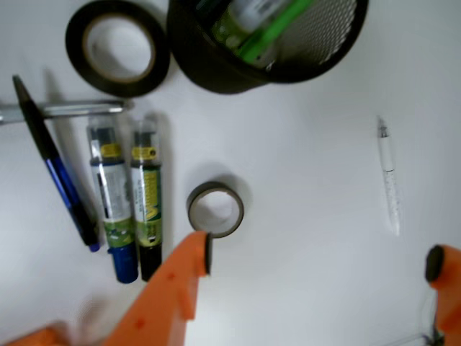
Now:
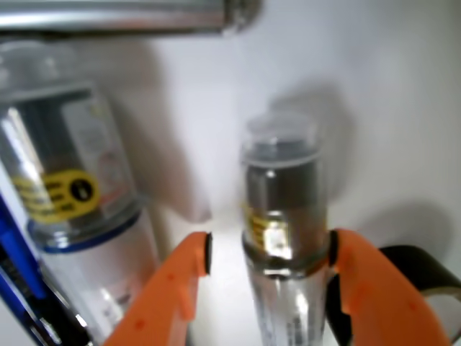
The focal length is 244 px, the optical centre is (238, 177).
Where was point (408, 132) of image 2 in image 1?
[194, 136]
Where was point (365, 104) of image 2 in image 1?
[175, 128]
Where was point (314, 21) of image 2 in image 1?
[151, 106]
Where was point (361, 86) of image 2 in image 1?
[172, 123]
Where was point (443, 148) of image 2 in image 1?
[211, 141]
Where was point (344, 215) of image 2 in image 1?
[182, 169]
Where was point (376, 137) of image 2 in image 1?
[183, 138]
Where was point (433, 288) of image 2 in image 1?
[212, 188]
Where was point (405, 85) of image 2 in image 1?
[187, 121]
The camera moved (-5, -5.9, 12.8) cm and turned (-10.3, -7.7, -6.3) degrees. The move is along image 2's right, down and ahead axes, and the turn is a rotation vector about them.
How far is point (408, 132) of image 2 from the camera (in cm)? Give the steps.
In image 1: (194, 136)
Lens distortion: small
Without the rotation = (194, 136) rotated by (10.3, 7.7, 6.3) degrees = (233, 87)
Parallax in x = 233 − 408 = -175 px
Pixels from centre = 233 − 238 = -5 px
Depth = (focal length × move right − pixels from centre × move ahead) / parallax = (244 × (-5) − (-5) × 12.8) / (-175) = (-1220 − (-64)) / (-175) = -1156 / (-175) = 6.6 cm
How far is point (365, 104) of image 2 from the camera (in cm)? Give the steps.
In image 1: (175, 128)
Lens distortion: small
Without the rotation = (175, 128) rotated by (10.3, 7.7, 6.3) degrees = (215, 77)
Parallax in x = 215 − 365 = -150 px
Pixels from centre = 215 − 238 = -23 px
Depth = (focal length × move right − pixels from centre × move ahead) / parallax = (244 × (-5) − (-23) × 12.8) / (-150) = (-1220 − (-294.4)) / (-150) = -925.6 / (-150) = 6.2 cm
